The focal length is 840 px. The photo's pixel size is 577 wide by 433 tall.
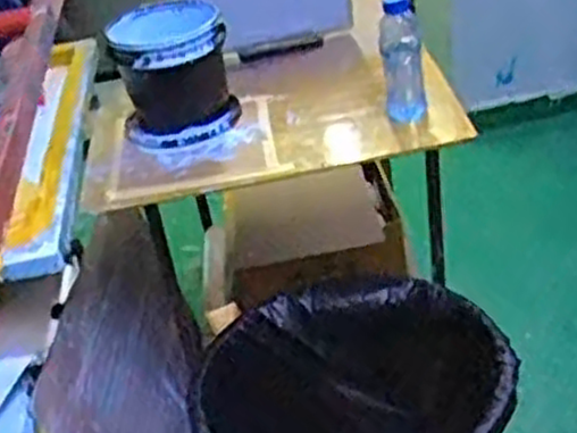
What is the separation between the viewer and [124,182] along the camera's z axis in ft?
4.874

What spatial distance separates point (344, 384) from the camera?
5.257ft

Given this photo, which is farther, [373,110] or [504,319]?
[504,319]

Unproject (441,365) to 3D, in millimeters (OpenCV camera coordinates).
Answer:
(289, 281, 1565)

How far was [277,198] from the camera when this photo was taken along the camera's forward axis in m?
2.133

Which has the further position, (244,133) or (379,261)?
(379,261)

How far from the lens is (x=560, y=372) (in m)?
2.072

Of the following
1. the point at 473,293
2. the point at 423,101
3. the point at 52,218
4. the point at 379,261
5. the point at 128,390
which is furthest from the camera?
the point at 473,293

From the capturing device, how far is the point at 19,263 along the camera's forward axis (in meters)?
1.253

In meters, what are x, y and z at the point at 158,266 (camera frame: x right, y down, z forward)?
(-0.292, 0.114, 1.920)

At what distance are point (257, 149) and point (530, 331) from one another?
105.1 cm

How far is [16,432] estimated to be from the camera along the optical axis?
1.315 meters

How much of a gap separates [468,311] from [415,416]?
239 millimetres

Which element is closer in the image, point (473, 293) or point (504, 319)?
point (504, 319)

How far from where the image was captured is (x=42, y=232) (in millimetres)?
1296

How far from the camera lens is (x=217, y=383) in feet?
5.145

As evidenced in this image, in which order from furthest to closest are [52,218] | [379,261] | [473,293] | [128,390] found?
[473,293] → [379,261] → [128,390] → [52,218]

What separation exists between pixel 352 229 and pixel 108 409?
2.546 ft

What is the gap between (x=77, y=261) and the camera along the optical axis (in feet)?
5.508

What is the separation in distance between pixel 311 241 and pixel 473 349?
2.233ft

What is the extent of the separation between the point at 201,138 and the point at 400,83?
0.376m

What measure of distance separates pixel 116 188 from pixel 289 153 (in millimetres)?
306

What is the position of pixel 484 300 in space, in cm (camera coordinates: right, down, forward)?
(55.8, 23.9, 235.9)
